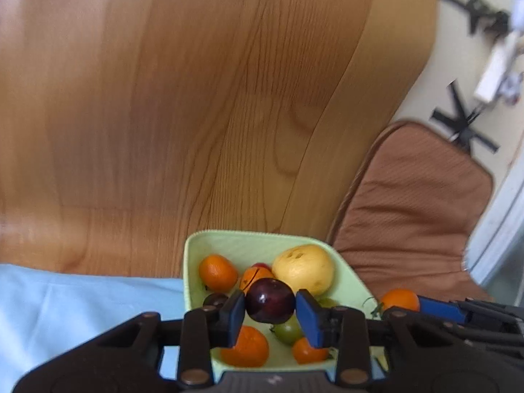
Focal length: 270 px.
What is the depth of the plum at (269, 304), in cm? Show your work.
Real size ≈ 2.6 cm
Edge pixels: (267, 322), (273, 278)
Size in the image = √((273 − 267)² + (322 − 278)²) = 44 px
Distance = focal length × real size / size in the image = 270 × 2.6 / 44 = 16.0 cm
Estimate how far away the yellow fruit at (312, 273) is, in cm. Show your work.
Real size ≈ 6.0 cm
Edge pixels: (284, 251), (329, 287)
Size in the image = √((329 − 284)² + (287 − 251)²) = 58 px
Distance = focal length × real size / size in the image = 270 × 6.0 / 58 = 27.9 cm
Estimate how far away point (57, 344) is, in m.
0.15
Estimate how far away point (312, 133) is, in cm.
26.2
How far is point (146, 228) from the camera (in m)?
0.27
